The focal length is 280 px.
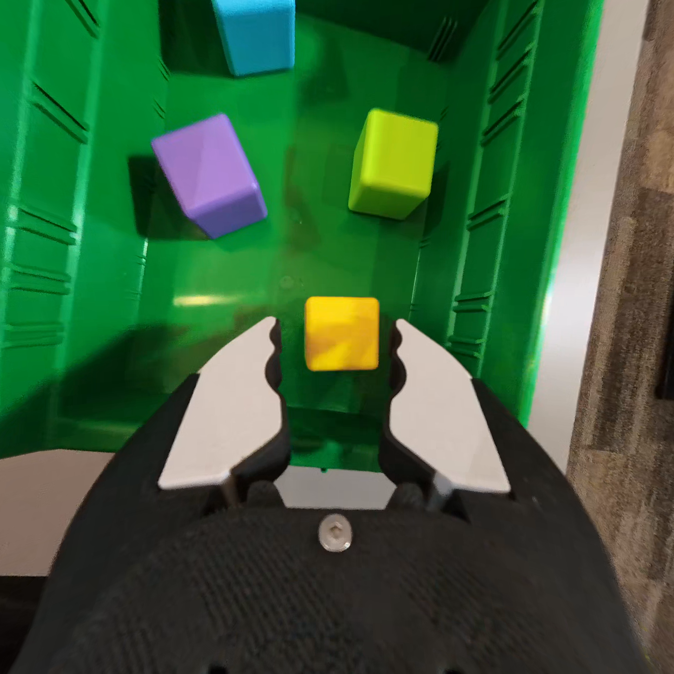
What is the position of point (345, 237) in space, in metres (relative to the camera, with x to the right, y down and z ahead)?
(0.006, -0.070, 0.199)

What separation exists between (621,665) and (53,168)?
21.2 cm

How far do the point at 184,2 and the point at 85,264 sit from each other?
178 mm

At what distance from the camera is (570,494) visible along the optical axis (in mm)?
61

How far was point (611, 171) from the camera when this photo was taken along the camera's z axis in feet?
0.752

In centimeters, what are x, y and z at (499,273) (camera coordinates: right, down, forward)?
(7.7, -3.0, 13.4)

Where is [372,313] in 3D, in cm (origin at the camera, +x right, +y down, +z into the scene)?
(2.0, -1.3, 16.0)

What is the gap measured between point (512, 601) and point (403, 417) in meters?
0.041

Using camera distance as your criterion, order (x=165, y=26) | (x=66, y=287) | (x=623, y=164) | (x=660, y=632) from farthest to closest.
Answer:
(x=660, y=632), (x=623, y=164), (x=165, y=26), (x=66, y=287)

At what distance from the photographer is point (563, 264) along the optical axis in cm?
22.8

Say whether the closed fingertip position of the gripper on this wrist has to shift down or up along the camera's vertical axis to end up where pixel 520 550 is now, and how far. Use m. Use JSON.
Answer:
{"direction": "down", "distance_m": 0.046}

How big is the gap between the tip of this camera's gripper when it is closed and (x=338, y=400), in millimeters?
79

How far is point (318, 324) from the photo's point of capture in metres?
0.157

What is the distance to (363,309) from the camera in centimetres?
16.0

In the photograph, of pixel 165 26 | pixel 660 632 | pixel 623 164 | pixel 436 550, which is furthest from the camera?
pixel 660 632

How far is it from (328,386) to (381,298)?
7.4 cm

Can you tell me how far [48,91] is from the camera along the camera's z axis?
109mm

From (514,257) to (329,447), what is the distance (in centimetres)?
13.1

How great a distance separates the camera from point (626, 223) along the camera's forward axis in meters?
1.039

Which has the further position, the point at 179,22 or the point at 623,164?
the point at 623,164

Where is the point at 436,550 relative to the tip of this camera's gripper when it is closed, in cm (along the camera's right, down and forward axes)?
(1.7, 4.4, -9.7)

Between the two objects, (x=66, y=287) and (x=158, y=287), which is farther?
(x=158, y=287)

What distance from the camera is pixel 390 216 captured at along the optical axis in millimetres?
194

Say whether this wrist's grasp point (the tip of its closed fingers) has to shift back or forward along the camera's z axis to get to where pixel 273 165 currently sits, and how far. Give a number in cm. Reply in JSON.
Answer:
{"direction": "forward", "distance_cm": 4.3}

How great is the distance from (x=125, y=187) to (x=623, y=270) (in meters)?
1.490

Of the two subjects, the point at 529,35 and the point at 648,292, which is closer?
the point at 529,35

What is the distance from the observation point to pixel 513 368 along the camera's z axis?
12.0 centimetres
